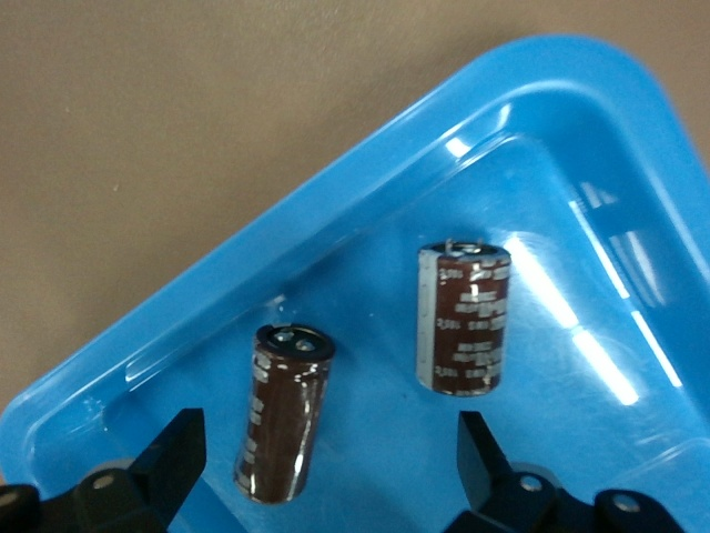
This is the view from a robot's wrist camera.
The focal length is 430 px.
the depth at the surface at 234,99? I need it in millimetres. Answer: 152 mm
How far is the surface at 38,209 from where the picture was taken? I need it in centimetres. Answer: 17.0 cm
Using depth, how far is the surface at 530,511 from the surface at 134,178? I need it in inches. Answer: 6.6 in
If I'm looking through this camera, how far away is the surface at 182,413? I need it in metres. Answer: 0.143 m
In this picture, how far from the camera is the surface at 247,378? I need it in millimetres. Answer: 176 mm
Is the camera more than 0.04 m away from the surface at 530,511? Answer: yep
